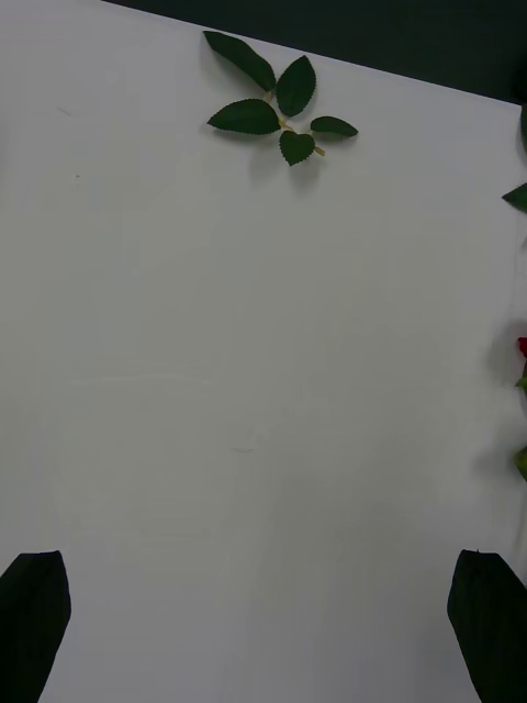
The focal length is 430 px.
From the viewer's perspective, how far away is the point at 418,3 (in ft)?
2.522

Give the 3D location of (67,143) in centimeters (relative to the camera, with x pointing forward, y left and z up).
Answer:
(33.4, 15.2, 16.4)

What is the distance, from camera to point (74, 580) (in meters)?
0.317

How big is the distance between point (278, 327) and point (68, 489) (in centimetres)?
20.2

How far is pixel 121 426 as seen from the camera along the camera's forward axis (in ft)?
1.077

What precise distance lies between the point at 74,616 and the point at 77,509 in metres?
0.079

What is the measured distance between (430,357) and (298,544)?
19.0 centimetres

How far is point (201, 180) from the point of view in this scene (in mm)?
348

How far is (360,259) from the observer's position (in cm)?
36.4

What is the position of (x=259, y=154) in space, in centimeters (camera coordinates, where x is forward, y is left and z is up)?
(35.7, 0.1, 16.5)

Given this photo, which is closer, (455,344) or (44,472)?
(44,472)

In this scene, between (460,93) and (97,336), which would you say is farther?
(460,93)

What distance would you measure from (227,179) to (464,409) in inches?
10.99

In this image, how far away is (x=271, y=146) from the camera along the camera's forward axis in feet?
1.177

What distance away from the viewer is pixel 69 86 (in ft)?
1.106

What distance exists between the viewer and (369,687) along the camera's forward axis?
13.52 inches

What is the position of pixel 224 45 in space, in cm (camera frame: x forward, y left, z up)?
(35.0, 3.0, 25.2)

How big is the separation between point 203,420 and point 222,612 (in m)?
0.149

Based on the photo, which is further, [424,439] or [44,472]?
[424,439]

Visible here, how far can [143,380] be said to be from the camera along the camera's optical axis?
1.092 ft

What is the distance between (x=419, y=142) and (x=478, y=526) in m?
0.339
